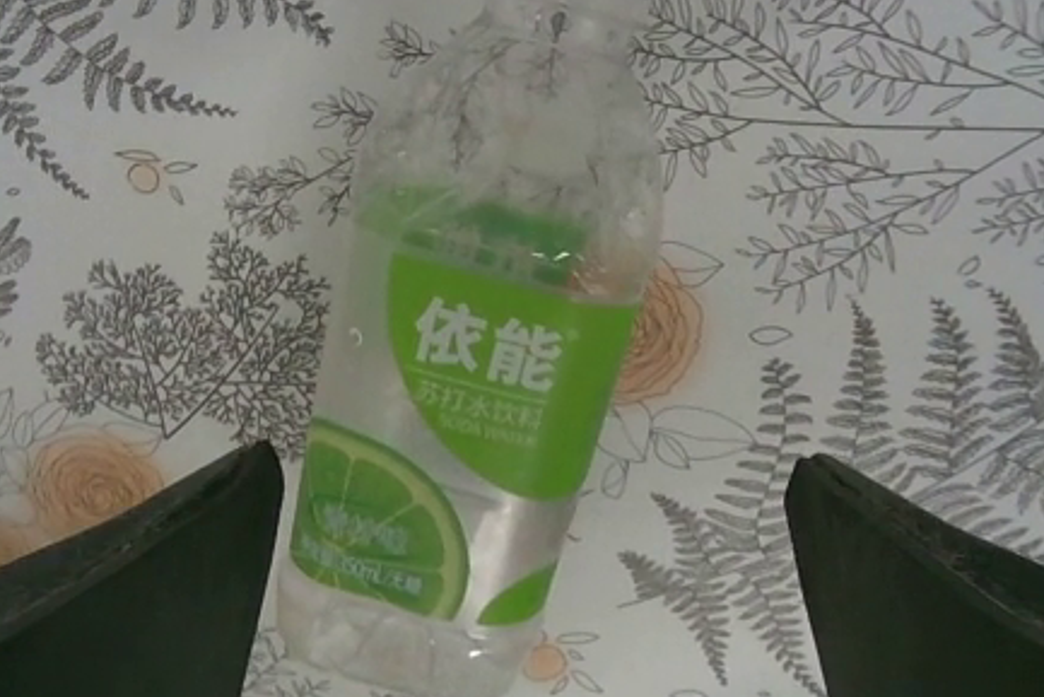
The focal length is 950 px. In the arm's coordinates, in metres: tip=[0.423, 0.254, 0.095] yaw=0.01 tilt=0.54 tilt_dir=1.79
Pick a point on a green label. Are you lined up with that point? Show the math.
Green label: pixel (507, 365)
Where the gripper would land: (550, 407)
Offset right in the image ≈ -0.007 m
Offset up in the image ≈ 0.009 m
Image right, in the arm's axes = (cos(yaw), sin(yaw)) = (cos(0.01), sin(0.01)) = (1.000, 0.010)
Image up, in the arm's axes = (-sin(yaw), cos(yaw)) = (-0.010, 1.000)
Move = offset right × image right + offset up × image up = -0.007 × (1.000, 0.010) + 0.009 × (-0.010, 1.000) = (-0.007, 0.009) m
Goal = tip + move = (0.423, 0.254) + (-0.007, 0.009) = (0.416, 0.263) m
Distance to move = √((-0.007)² + 0.009²) = 0.011 m
Lined up (within 0.02 m)? 0.011 < 0.02, so yes
